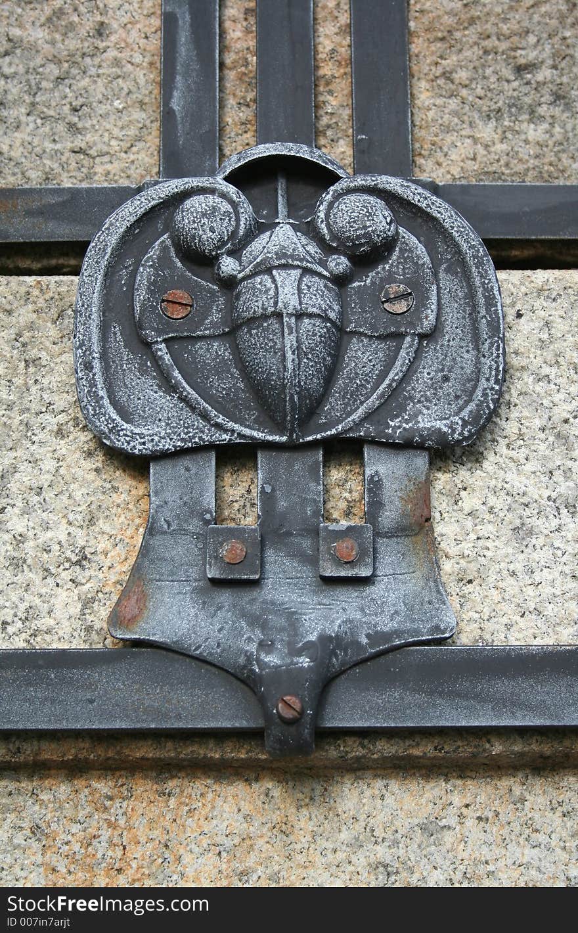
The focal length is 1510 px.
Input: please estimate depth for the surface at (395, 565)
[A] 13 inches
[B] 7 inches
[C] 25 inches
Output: [C]
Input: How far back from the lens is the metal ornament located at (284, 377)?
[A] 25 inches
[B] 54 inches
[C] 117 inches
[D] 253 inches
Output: [A]
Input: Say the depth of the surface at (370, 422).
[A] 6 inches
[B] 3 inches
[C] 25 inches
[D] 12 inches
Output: [C]
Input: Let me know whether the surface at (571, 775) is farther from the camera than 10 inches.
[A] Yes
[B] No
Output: [A]
